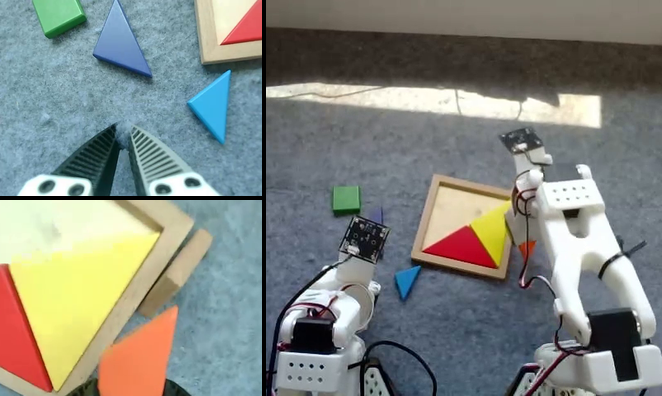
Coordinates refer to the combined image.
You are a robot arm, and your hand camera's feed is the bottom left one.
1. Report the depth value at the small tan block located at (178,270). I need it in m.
0.118 metres
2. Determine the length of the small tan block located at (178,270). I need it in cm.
4.6 centimetres
